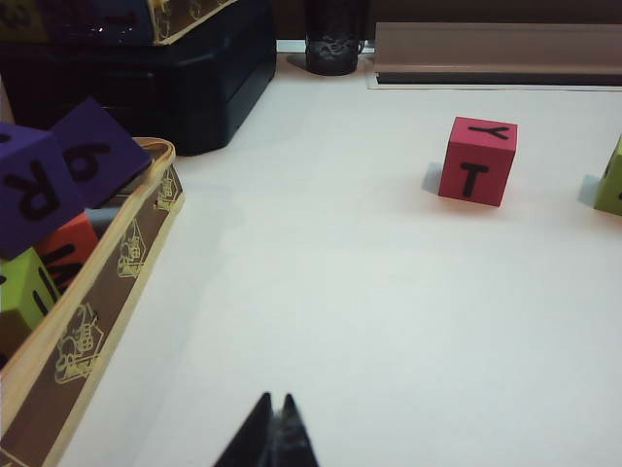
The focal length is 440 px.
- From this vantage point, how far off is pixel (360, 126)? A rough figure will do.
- 0.49 m.
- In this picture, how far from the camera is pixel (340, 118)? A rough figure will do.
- 0.51 m, roughly.
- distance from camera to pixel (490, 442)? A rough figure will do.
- Pixel (490, 442) sits about 0.21 m away.
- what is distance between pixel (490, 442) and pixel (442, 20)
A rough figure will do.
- They're about 0.61 m apart.
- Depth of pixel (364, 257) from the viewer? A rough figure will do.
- 0.31 m or so.
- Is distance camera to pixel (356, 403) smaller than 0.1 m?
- nope
